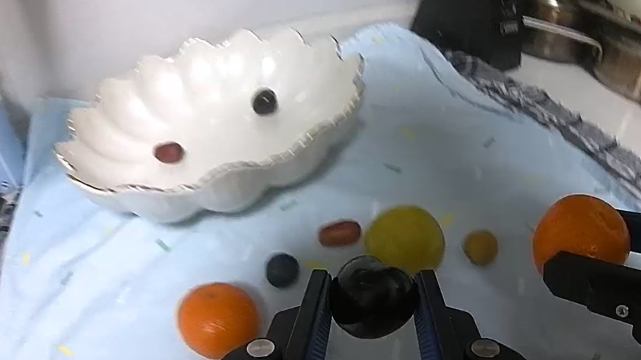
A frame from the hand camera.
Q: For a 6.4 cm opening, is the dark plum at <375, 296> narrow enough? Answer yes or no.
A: Yes
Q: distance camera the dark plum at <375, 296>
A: 10.9 cm
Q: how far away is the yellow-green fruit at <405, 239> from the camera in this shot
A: 20.4 cm
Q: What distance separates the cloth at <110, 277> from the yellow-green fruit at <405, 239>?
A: 21.2 cm
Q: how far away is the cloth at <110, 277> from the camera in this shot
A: 21.0 cm
